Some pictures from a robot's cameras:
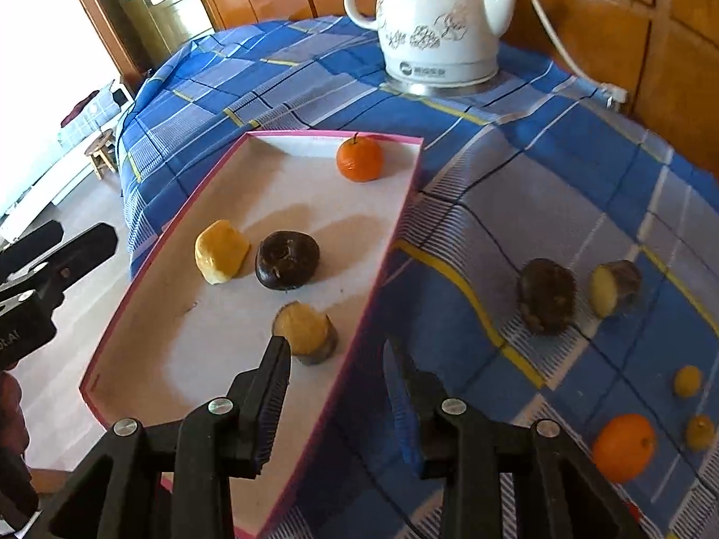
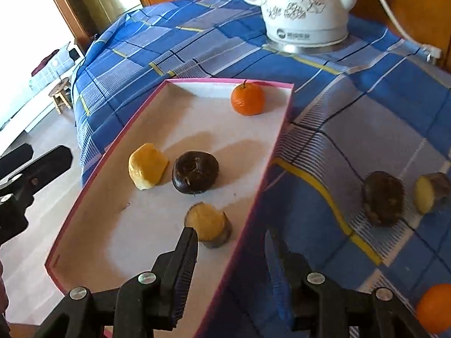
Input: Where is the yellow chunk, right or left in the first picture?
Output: Left.
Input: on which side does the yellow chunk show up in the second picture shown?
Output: Left.
